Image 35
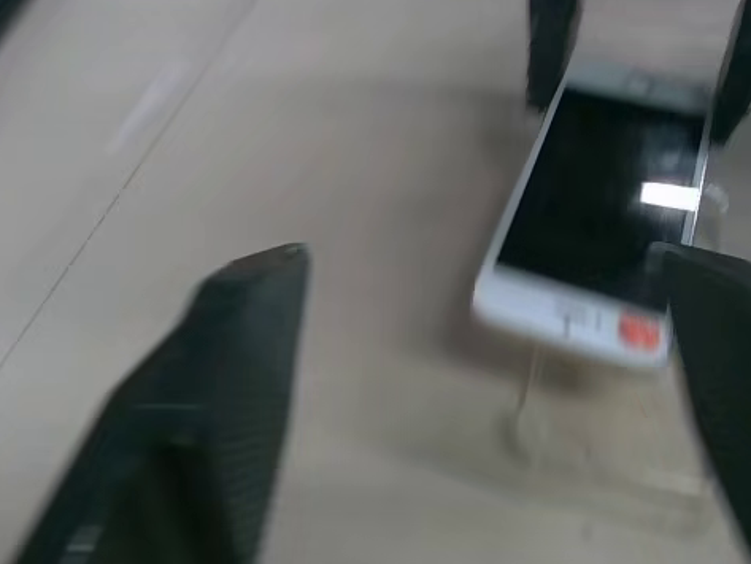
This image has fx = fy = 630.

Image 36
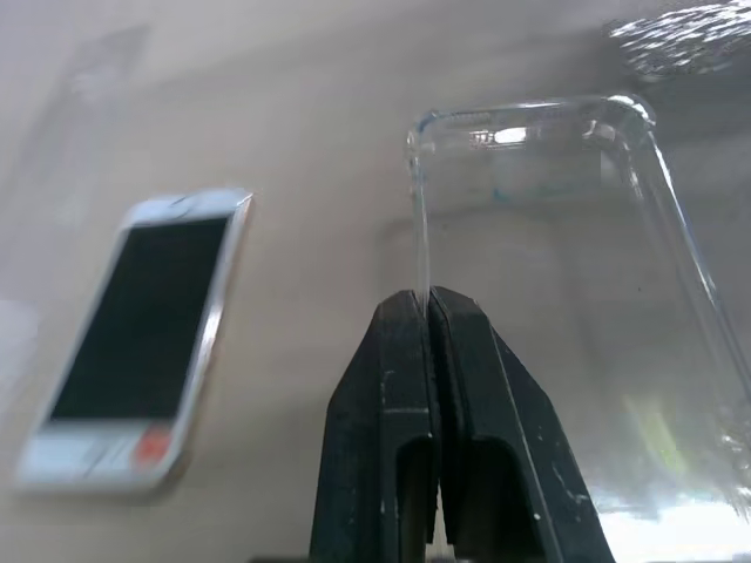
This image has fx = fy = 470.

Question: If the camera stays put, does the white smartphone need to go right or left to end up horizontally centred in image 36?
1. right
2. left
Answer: 1.

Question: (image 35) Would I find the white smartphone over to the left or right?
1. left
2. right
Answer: 2.

